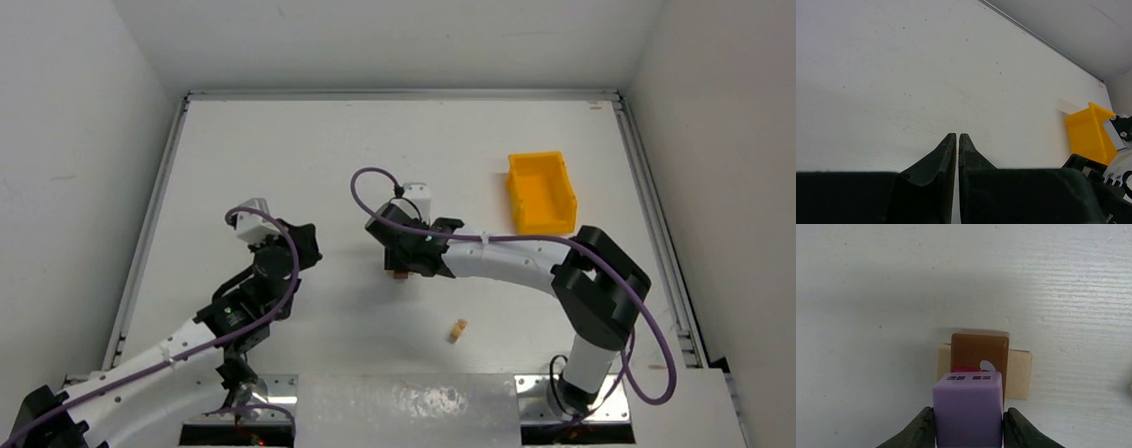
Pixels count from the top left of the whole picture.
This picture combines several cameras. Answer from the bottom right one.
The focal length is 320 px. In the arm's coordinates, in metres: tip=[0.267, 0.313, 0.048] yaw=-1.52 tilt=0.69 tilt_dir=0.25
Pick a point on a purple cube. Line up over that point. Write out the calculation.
Purple cube: pixel (968, 409)
Where the gripper would land: (968, 413)
Offset right in the image ≈ 0.001 m
Offset up in the image ≈ 0.006 m
Image right, in the arm's axes = (cos(yaw), sin(yaw)) = (cos(-1.52), sin(-1.52)) = (0.051, -0.999)
Image up, in the arm's axes = (-sin(yaw), cos(yaw)) = (0.999, 0.051)
Move = offset right × image right + offset up × image up = 0.001 × (0.051, -0.999) + 0.006 × (0.999, 0.051) = (0.006, -0.001) m
Goal = tip + move = (0.267, 0.313) + (0.006, -0.001) = (0.273, 0.312) m
Length of the move = √(0.006² + (-0.001)²) = 0.006 m
Lined up to begin with (within 0.02 m)? 0.006 < 0.02, so yes
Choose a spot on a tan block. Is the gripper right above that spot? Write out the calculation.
Tan block: pixel (1021, 373)
Where the gripper would land: (968, 413)
Offset right in the image ≈ 0.025 m
Offset up in the image ≈ 0.011 m
Image right, in the arm's axes = (cos(yaw), sin(yaw)) = (cos(-1.52), sin(-1.52)) = (0.051, -0.999)
Image up, in the arm's axes = (-sin(yaw), cos(yaw)) = (0.999, 0.051)
Move = offset right × image right + offset up × image up = 0.025 × (0.051, -0.999) + 0.011 × (0.999, 0.051) = (0.012, -0.024) m
Goal = tip + move = (0.267, 0.313) + (0.012, -0.024) = (0.279, 0.289) m
Length of the move = √(0.012² + (-0.024)²) = 0.027 m
Lined up (within 0.02 m)? 0.027 ≥ 0.02, so no
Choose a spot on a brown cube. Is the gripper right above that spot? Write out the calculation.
Brown cube: pixel (979, 348)
Where the gripper would land: (968, 413)
Offset right in the image ≈ 0.003 m
Offset up in the image ≈ 0.029 m
Image right, in the arm's axes = (cos(yaw), sin(yaw)) = (cos(-1.52), sin(-1.52)) = (0.051, -0.999)
Image up, in the arm's axes = (-sin(yaw), cos(yaw)) = (0.999, 0.051)
Move = offset right × image right + offset up × image up = 0.003 × (0.051, -0.999) + 0.029 × (0.999, 0.051) = (0.029, -0.002) m
Goal = tip + move = (0.267, 0.313) + (0.029, -0.002) = (0.296, 0.311) m
Length of the move = √(0.029² + (-0.002)²) = 0.029 m
Lined up (within 0.02 m)? 0.029 ≥ 0.02, so no
